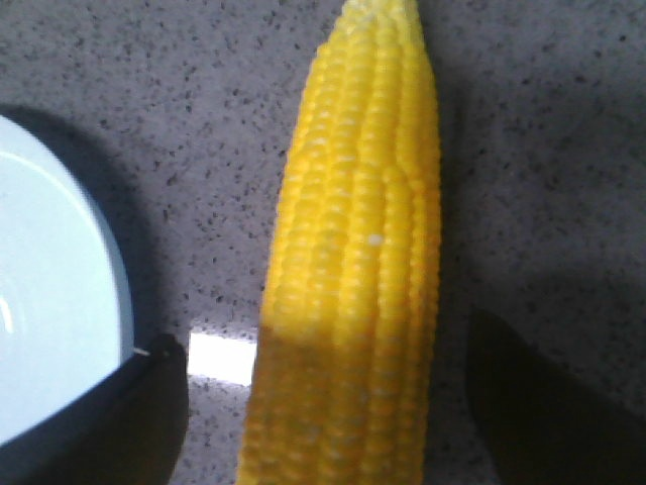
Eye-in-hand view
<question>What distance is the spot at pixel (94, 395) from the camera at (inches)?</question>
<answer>3.4 inches</answer>
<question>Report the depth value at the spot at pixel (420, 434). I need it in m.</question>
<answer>0.121 meters</answer>
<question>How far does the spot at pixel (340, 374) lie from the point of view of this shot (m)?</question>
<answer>0.114 meters</answer>
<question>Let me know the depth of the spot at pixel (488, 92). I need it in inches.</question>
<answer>6.4 inches</answer>
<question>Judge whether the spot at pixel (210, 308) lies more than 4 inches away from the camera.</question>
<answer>yes</answer>
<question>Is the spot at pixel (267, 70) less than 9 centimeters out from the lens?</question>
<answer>no</answer>
